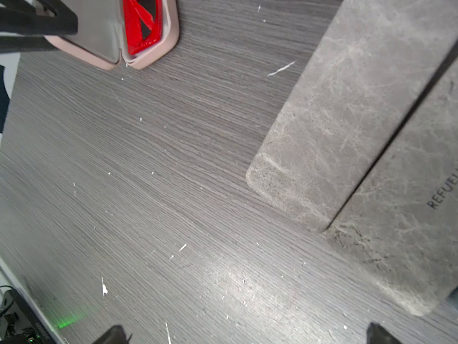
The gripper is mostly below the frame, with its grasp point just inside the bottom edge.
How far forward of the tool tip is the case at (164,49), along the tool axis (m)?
The case at (164,49) lies ahead of the gripper tips, along the gripper axis, by 0.213 m.
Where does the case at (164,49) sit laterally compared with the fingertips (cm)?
Centering the tool tip on the case at (164,49) calls for a sideways translation of 9.0 cm to the left.
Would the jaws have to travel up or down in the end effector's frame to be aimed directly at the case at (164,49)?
To aim directly at the case at (164,49), the end effector must shift, in its own frame, up.
